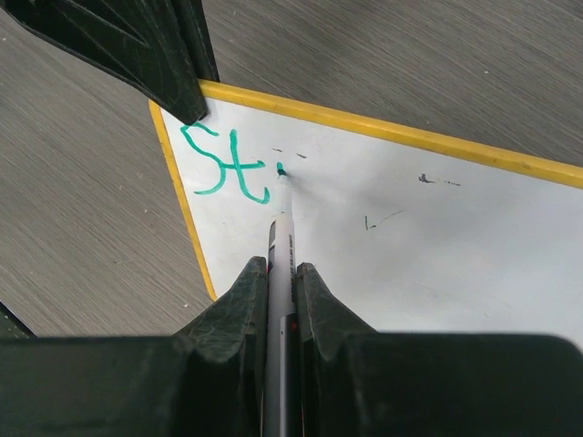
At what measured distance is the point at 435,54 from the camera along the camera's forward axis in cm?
31.7

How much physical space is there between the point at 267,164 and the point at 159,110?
0.058 meters

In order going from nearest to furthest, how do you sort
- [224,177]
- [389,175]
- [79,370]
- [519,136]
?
1. [79,370]
2. [389,175]
3. [224,177]
4. [519,136]

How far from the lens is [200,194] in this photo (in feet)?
0.730

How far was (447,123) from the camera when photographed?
0.314 meters

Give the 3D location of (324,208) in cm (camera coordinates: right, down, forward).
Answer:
(1.6, -0.5, 19.6)

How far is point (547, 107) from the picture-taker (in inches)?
11.80

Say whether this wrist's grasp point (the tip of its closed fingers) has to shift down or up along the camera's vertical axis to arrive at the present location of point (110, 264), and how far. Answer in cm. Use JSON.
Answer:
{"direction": "down", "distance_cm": 2.4}

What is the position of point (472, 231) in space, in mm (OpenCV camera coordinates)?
(79, 6, 172)

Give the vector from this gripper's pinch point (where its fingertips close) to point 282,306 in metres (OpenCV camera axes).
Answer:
(0.001, 0.005, -0.035)

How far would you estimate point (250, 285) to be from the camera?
11.5 cm

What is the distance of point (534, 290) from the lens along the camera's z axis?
0.181 m

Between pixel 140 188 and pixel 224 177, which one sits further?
pixel 140 188

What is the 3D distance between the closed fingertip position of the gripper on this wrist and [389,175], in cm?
6.2

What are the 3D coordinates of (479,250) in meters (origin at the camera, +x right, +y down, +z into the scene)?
(0.085, 0.015, 0.178)

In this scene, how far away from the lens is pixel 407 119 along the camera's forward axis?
0.320m

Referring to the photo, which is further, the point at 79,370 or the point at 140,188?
the point at 140,188

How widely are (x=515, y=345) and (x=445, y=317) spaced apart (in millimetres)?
205

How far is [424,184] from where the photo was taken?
166 millimetres

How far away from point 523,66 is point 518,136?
54 mm

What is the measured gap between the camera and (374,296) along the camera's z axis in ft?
0.769

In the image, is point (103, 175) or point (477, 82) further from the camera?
point (103, 175)

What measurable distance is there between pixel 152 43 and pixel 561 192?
0.162m

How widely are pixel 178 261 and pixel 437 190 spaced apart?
0.851 ft

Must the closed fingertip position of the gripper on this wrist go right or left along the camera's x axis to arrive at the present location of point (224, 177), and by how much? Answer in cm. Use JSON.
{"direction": "left", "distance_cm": 3.2}

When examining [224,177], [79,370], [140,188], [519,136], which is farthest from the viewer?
[140,188]

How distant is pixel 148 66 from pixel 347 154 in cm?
8.8
